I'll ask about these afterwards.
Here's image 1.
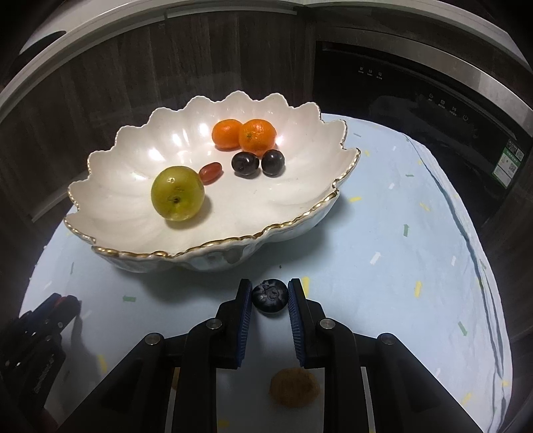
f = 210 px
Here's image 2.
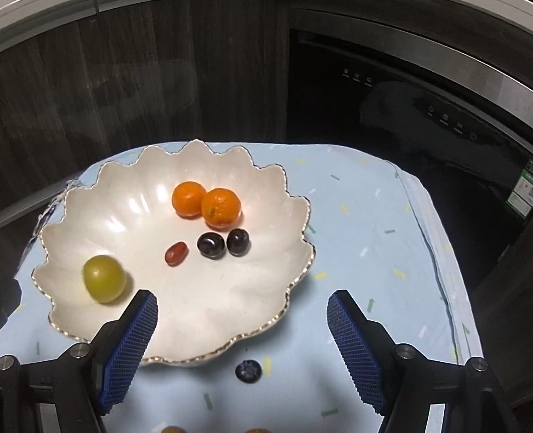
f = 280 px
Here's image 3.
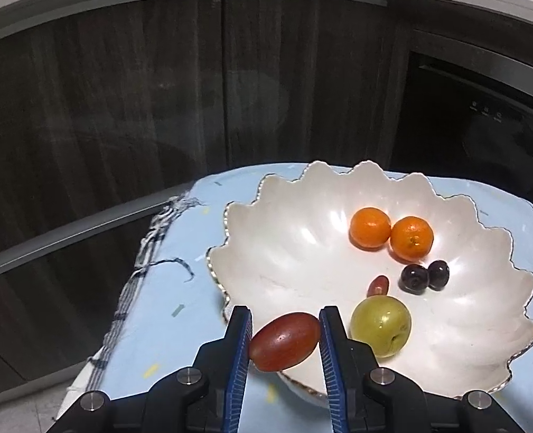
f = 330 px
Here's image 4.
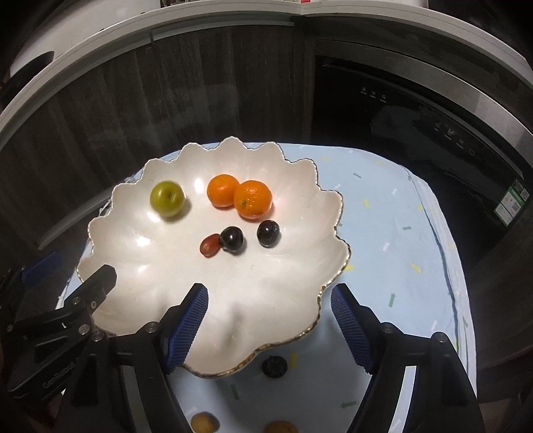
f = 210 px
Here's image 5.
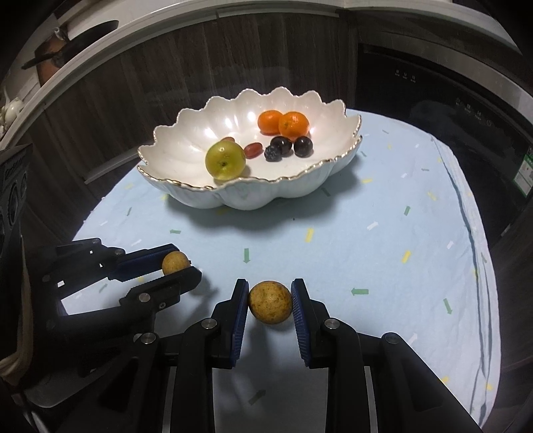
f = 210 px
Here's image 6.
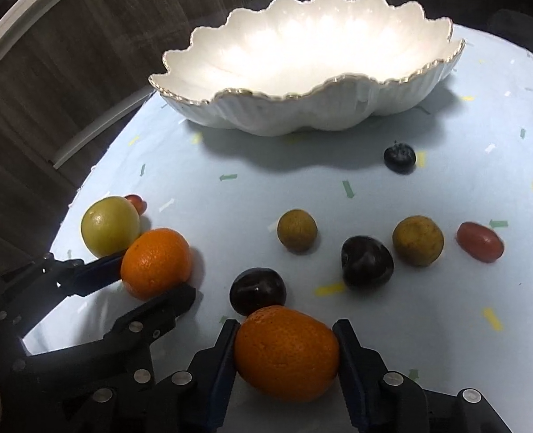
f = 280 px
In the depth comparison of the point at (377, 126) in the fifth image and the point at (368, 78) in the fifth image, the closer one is the point at (377, 126) in the fifth image.
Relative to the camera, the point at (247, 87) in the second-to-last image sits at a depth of 0.490 m.
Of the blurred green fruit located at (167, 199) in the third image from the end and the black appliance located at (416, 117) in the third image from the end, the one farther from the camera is the black appliance.
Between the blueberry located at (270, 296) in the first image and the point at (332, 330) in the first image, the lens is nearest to the point at (332, 330) in the first image.
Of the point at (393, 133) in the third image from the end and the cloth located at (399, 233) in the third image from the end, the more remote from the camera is the point at (393, 133) in the third image from the end.
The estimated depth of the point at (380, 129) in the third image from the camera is 0.730 m.
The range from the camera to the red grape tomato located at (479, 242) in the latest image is 0.116 m.
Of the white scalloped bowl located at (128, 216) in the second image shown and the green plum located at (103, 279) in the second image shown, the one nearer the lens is the green plum.
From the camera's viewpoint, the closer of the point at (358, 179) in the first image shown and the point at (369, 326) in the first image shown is the point at (369, 326) in the first image shown.
